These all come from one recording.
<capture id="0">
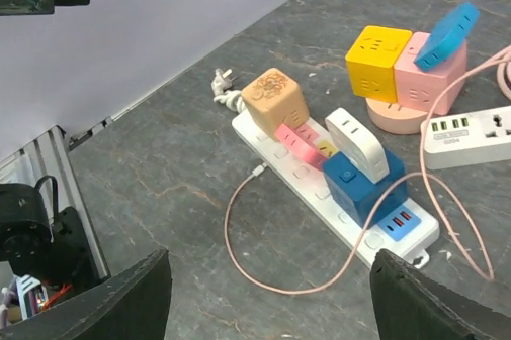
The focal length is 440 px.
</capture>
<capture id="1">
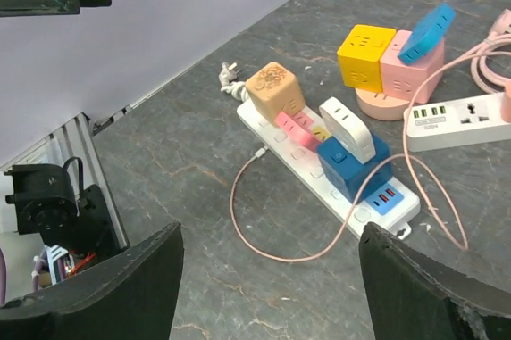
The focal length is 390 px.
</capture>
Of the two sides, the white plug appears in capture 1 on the right.
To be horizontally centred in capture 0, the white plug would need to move left.
